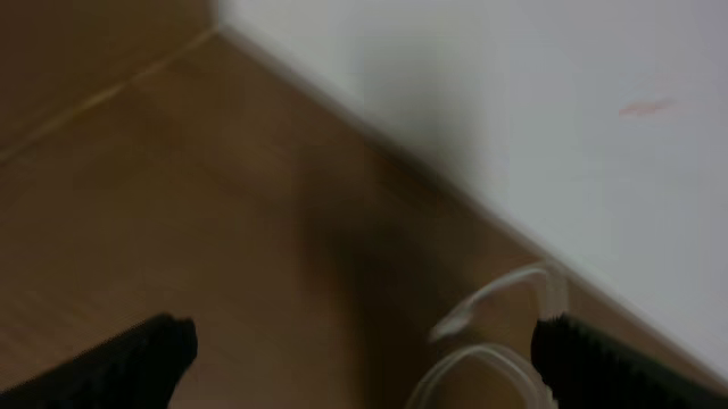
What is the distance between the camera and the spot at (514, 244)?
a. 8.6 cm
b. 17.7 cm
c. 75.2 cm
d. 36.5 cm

d

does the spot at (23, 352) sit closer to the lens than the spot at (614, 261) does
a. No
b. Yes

b

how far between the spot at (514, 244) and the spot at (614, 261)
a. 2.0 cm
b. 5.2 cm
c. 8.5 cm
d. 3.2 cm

c

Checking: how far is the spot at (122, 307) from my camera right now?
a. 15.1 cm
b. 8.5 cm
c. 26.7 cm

c

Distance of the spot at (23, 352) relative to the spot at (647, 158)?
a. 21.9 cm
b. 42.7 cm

b

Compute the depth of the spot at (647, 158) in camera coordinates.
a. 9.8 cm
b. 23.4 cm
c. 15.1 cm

b

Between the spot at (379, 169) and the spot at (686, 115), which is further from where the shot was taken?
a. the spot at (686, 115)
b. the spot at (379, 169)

b

